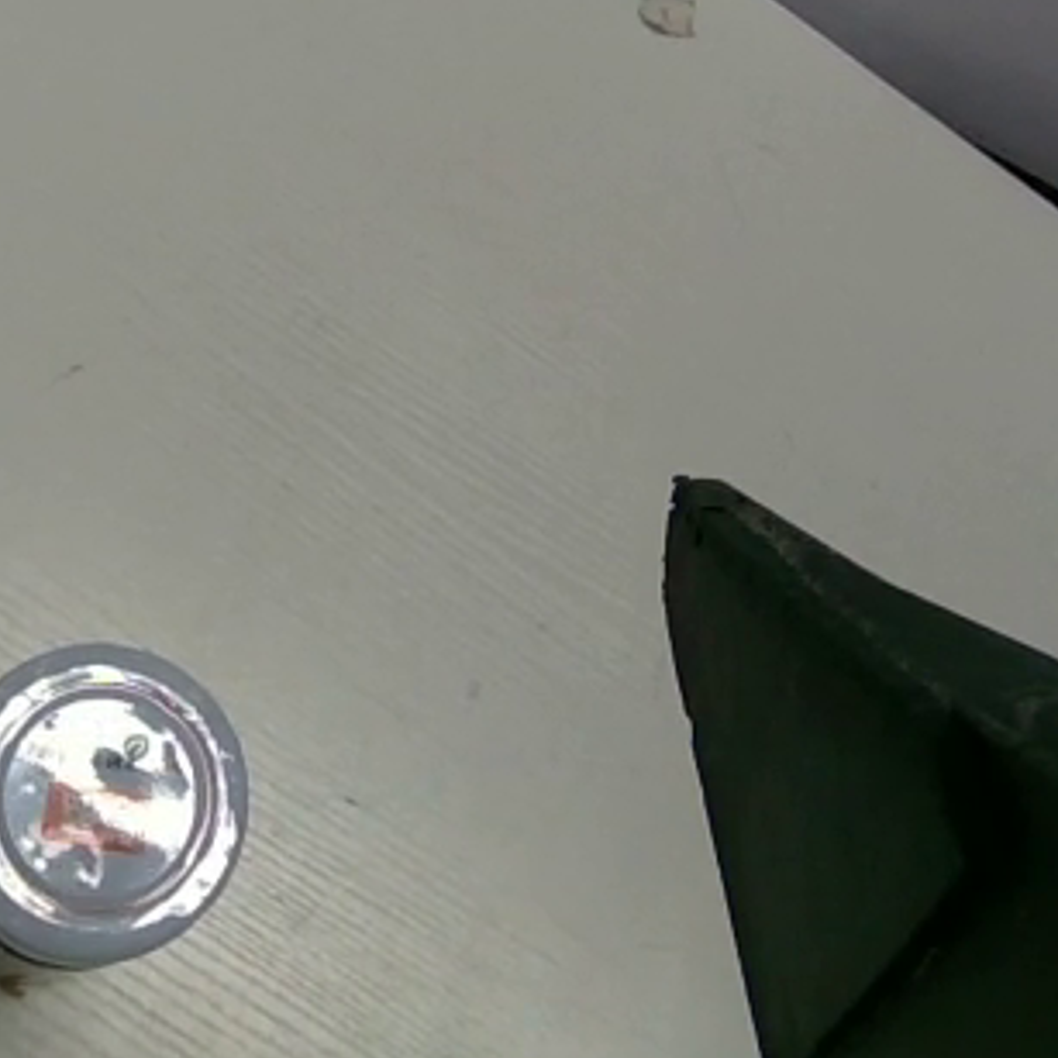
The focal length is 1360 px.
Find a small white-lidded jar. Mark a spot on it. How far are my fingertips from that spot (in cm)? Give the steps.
Where the fingertips would meet: at (283, 506), depth ≈ 14.9 cm
Small white-lidded jar: at (94, 811), depth ≈ 26.3 cm
Forward = object depth - fingertip depth = 26.3 - 14.9 = 11.4 cm
Right of the fingertips ≈ -4.1 cm
Down from the fingertips ≈ 7.2 cm
Straight-line distance = sqrt(forward^2 + right^2 + down^2) = sqrt(11.4^2 + (-4.1)^2 + 7.2^2) = 14.1 cm
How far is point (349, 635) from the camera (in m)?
0.400
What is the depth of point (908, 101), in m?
0.632
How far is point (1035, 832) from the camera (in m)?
0.069
